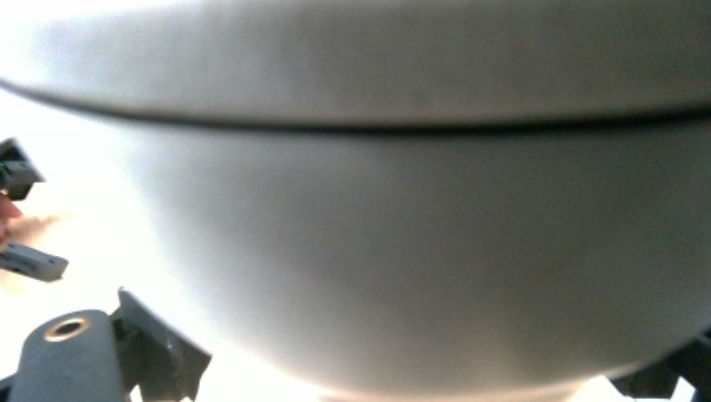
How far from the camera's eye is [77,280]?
0.30m
